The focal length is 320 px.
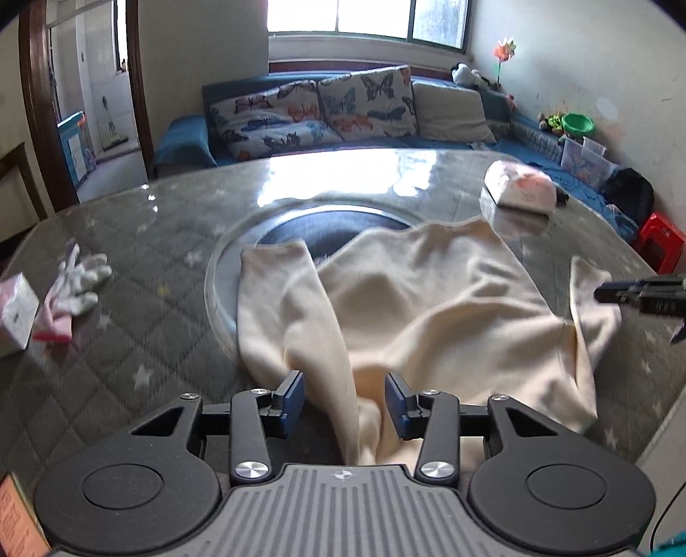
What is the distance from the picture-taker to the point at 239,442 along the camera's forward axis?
70 millimetres

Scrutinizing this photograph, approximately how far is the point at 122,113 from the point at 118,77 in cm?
49.0

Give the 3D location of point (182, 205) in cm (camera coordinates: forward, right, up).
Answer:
(43.3, -25.3, 15.0)

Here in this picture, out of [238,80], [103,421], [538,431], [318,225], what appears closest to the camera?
[538,431]

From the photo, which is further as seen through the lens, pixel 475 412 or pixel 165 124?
pixel 165 124

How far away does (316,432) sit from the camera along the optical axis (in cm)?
21.1

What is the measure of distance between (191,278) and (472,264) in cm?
30.7

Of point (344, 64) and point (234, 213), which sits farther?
point (344, 64)

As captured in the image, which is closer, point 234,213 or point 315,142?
point 234,213

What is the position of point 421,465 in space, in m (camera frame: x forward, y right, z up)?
(0.063, 0.017, -0.037)

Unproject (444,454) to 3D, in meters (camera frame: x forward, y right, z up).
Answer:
(0.065, 0.023, -0.036)

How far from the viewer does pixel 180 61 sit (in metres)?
1.25

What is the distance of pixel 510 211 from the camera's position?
470 millimetres

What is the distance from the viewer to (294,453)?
200 mm

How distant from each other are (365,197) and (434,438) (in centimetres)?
43.3

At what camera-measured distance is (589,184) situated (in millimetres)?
1517

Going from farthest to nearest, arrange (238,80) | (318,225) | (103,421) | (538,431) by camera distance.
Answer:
(238,80), (318,225), (103,421), (538,431)

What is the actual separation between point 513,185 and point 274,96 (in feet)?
4.96

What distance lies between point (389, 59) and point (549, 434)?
2842 millimetres

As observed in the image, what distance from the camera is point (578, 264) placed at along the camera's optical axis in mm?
365

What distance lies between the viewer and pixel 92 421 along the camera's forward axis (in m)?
0.19

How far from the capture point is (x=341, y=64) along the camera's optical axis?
1829 millimetres

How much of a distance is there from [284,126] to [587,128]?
1.98 meters
